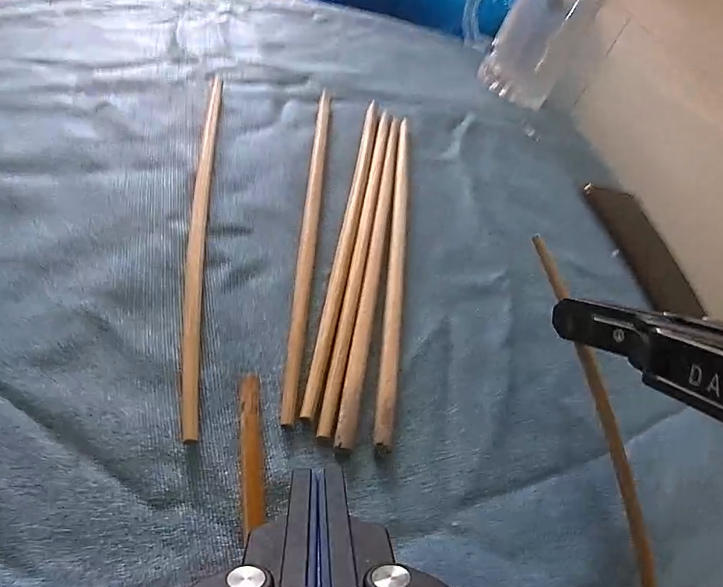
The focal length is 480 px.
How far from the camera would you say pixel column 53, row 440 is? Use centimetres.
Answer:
13 centimetres
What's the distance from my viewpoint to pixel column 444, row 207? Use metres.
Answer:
0.28 metres
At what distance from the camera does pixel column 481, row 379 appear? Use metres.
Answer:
0.21 metres
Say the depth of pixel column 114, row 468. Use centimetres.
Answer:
13 centimetres
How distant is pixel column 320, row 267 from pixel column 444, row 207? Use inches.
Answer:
4 inches
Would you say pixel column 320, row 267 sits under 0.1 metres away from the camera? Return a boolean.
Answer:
false
